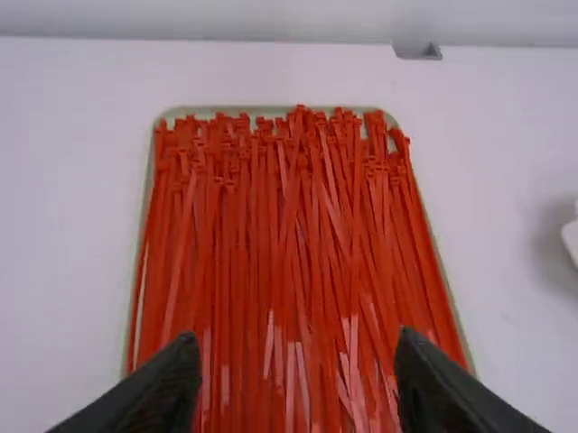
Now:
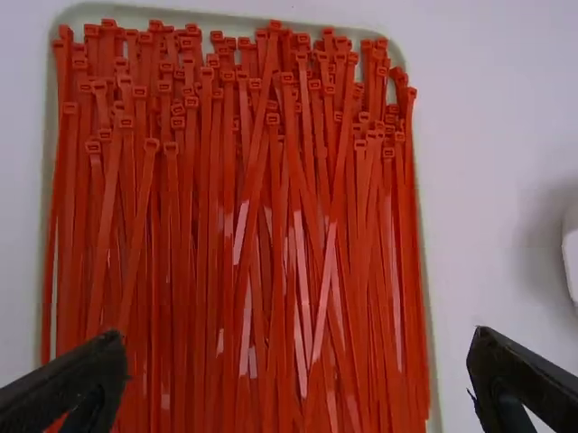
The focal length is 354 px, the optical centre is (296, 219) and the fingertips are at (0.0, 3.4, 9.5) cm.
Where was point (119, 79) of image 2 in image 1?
[196, 144]
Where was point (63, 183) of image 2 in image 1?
[155, 211]
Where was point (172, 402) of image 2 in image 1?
[230, 373]
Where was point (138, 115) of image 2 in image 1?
[208, 164]
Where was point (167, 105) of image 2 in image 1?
[227, 158]
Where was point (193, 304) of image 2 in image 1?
[247, 293]
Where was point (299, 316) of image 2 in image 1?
[335, 304]
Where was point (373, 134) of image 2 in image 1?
[380, 167]
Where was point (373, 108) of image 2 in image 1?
[378, 153]
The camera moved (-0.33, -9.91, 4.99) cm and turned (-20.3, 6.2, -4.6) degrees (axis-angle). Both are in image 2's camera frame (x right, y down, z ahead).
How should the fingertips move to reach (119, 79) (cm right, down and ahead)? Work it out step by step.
In image 1: (196, 144)
Lens distortion: small
With the camera's turn undone = (196, 144) rotated by (20.3, -6.2, 4.6) degrees = (146, -23)
Parallax in y = -23 - 79 = -102 px
Pixels from centre = -23 - 219 = -242 px
Depth = (focal length · move down - pixels from centre · move ahead) / parallax = (354 · (-9.91) - (-242) · 4.99) / (-102) = (-3508.14 - (-1207.58)) / (-102) = -2300.56 / (-102) = 22.6 cm
Right of the camera ≈ -11.5 cm
Down from the camera ≈ -9.0 cm
From the fingertips = (right, down, depth) - fingertips = (-11.5, -9.0, 22.6) - (0.0, 3.4, 9.5) = (-11.5, -12.4, 13.1) cm
Between the fingers? no
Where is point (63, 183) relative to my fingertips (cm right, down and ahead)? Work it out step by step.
In image 1: (155, 211)
Lens distortion: small
With the camera's turn undone = (155, 211) rotated by (20.3, -6.2, 4.6) degrees = (101, 60)
Parallax in y = 60 - 183 = -123 px
Pixels from centre = 60 - 219 = -159 px
Depth = (focal length · move down - pixels from centre · move ahead) / parallax = (354 · (-9.91) - (-159) · 4.99) / (-123) = (-3508.14 - (-793.41)) / (-123) = -2714.73 / (-123) = 22.1 cm
Right of the camera ≈ -14.8 cm
Down from the camera ≈ -2.3 cm
From the fingertips = (right, down, depth) - fingertips = (-14.8, -2.3, 22.1) - (0.0, 3.4, 9.5) = (-14.8, -5.7, 12.6) cm
Between the fingers? no
